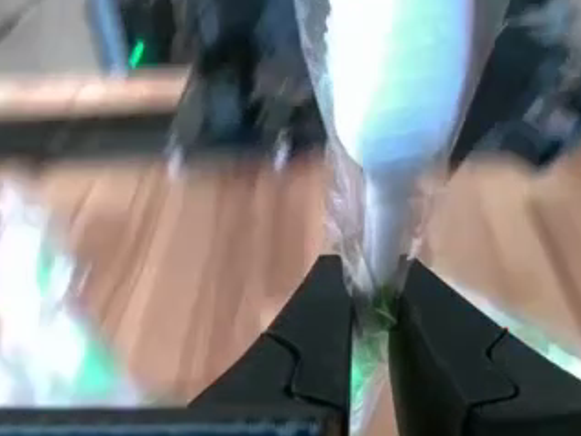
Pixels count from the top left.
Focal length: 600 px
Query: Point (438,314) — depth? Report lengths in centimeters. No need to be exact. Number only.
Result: 8
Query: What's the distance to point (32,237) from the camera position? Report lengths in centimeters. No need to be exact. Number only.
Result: 52
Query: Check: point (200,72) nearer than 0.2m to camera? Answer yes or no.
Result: no
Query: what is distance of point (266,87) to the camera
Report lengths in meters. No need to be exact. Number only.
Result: 0.58
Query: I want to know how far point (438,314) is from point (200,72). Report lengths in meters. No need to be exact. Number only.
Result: 0.50
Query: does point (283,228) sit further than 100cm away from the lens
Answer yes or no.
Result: no
